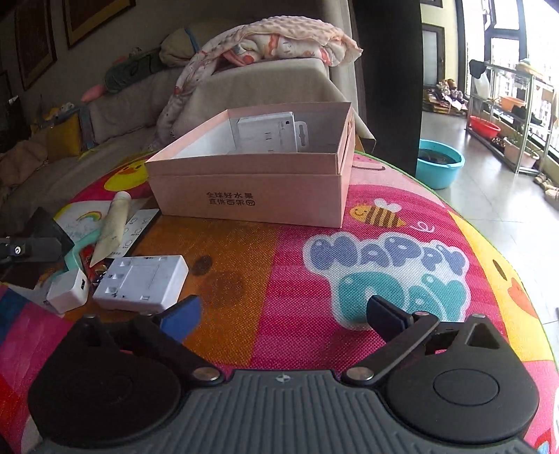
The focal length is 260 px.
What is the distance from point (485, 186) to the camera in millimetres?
1192

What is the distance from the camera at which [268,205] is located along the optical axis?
225mm

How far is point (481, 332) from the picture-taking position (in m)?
0.071

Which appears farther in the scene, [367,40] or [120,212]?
[367,40]

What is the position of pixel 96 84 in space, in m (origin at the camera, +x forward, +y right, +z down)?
(1.166, -1.227, -0.993)

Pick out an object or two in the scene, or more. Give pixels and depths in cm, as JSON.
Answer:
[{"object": "white power strip", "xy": [140, 283], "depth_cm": 17.3}, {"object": "blue basin", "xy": [438, 168], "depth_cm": 106.7}, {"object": "patterned blanket", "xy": [266, 45], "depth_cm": 41.6}, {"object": "mat", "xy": [314, 279], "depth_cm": 18.0}, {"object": "box", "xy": [255, 189], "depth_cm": 21.6}, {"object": "small white charger", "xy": [68, 288], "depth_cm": 17.2}]

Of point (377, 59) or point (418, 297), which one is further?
point (377, 59)

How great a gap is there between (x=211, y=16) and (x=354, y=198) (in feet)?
4.069

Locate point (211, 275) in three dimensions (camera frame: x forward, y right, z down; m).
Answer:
(0.197, -0.055, 0.031)

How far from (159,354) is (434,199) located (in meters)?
0.306

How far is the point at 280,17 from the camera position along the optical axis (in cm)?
39.7

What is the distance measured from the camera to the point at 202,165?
21.7cm

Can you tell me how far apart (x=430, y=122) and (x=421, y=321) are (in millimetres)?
2678

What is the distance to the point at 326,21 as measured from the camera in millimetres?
560

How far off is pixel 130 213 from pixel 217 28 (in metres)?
1.014

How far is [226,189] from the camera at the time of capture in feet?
0.735

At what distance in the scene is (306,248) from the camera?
8.14 inches
